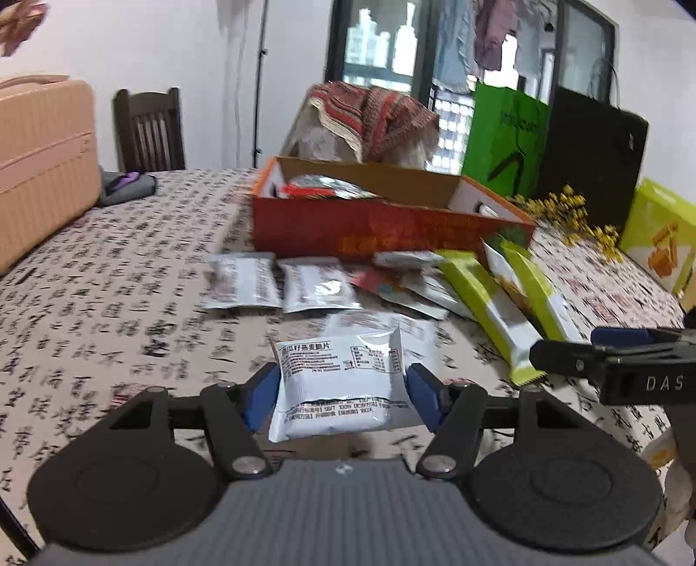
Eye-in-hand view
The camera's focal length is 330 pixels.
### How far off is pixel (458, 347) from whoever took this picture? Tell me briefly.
Close to 251 millimetres.

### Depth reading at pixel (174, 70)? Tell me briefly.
916 millimetres or so.

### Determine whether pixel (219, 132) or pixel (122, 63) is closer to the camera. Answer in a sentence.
The closer one is pixel (122, 63).

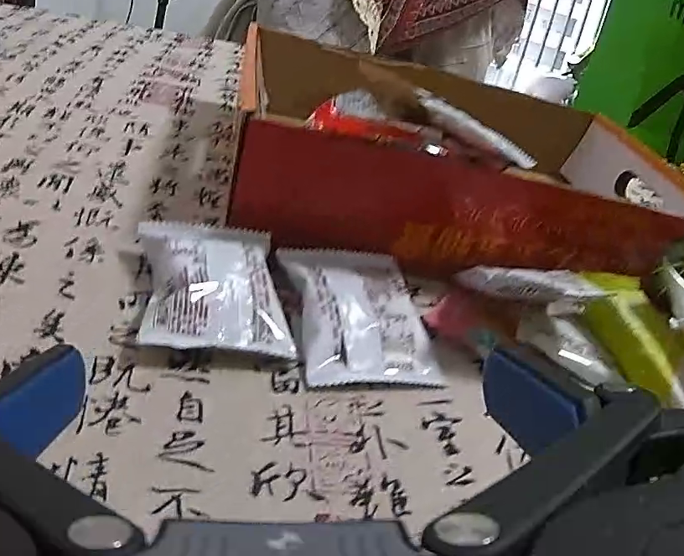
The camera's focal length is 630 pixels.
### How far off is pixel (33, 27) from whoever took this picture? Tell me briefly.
Close to 556 millimetres.

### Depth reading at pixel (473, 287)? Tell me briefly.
317 millimetres or so.

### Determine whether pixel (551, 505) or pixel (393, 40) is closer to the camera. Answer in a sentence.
The closer one is pixel (551, 505).

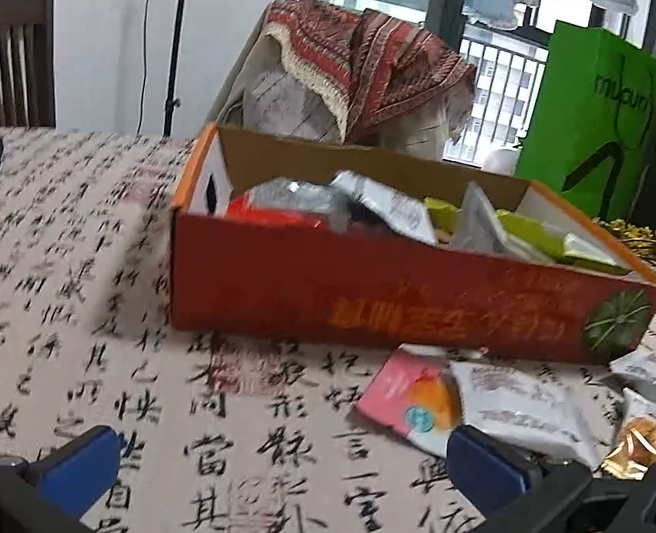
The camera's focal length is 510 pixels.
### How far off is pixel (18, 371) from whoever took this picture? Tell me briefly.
Close to 215 millimetres.

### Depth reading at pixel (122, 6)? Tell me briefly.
1522 millimetres or so.

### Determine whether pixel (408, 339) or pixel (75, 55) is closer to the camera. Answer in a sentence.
The closer one is pixel (408, 339).

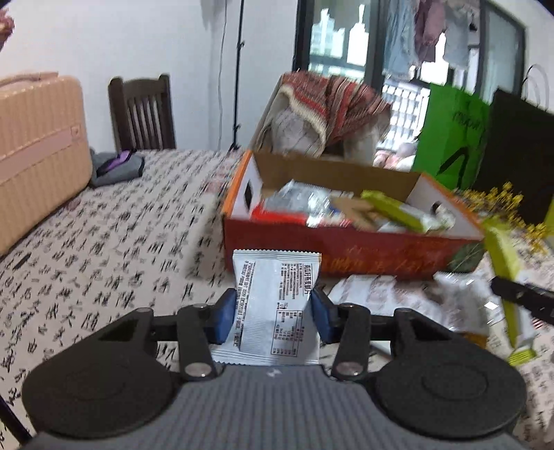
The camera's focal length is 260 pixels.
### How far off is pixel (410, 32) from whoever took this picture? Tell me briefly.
Close to 1703 millimetres.

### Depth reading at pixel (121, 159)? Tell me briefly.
537 millimetres or so.

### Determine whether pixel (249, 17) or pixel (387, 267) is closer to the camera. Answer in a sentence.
The closer one is pixel (387, 267).

